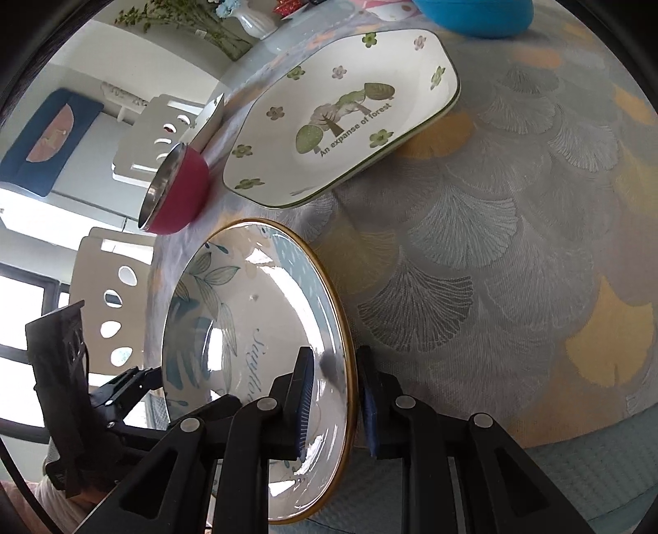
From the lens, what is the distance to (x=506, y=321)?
81 millimetres

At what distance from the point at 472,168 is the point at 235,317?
0.568 ft

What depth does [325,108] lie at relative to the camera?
6.76 inches

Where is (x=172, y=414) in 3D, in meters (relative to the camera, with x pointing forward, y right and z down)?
(0.161, -0.130, 0.102)

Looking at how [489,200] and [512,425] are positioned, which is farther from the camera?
[489,200]

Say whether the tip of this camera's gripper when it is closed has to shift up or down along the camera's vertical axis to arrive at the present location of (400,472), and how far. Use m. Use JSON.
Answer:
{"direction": "down", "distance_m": 0.045}

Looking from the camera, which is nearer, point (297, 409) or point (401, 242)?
point (297, 409)

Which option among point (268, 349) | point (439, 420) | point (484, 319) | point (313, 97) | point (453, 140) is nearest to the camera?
point (439, 420)

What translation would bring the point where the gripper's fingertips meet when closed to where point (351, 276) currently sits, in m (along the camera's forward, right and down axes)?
(-0.004, 0.009, -0.043)

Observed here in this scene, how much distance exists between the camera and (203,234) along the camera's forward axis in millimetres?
232

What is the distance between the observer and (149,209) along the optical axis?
0.269 metres

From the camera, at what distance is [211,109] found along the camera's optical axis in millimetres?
365

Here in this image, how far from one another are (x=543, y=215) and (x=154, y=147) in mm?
783

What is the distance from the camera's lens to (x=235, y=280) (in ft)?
0.564

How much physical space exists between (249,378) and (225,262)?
84mm

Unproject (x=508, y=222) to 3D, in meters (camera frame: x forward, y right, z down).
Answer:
(0.086, 0.076, -0.029)

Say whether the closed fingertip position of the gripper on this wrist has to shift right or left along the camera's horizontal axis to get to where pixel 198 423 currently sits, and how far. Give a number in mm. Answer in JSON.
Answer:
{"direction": "left", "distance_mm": 42}

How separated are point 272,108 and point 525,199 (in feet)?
0.732

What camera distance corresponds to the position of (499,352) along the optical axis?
8.0cm

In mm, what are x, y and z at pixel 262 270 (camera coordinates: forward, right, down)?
(156, -43, -12)

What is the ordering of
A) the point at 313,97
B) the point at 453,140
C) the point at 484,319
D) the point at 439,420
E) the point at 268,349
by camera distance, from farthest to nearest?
the point at 313,97 > the point at 268,349 > the point at 453,140 > the point at 484,319 > the point at 439,420

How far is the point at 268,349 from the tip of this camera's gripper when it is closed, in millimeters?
42

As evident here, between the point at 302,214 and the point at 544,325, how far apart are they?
5.66 inches

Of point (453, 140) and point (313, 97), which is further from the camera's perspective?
point (313, 97)

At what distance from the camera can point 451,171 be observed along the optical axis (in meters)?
0.105

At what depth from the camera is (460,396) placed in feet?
0.278

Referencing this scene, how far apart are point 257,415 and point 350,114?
191 millimetres
